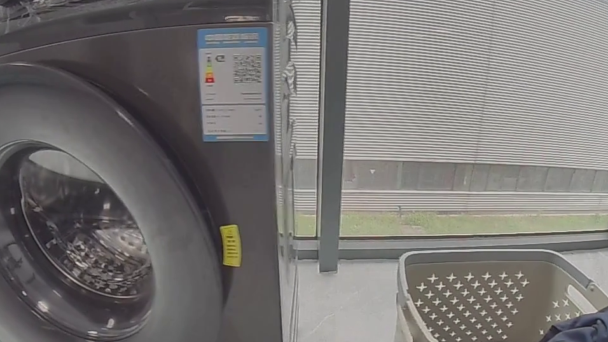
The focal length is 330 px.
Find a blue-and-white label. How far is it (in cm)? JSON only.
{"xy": [233, 56], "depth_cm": 28.8}
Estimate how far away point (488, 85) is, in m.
1.07
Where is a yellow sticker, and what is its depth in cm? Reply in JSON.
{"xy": [229, 229], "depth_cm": 36.0}
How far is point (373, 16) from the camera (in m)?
0.97
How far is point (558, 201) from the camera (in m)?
1.29
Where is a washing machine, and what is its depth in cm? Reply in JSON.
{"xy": [102, 83], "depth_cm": 29.0}
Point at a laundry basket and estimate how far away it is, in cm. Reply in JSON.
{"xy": [509, 294], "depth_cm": 64.8}
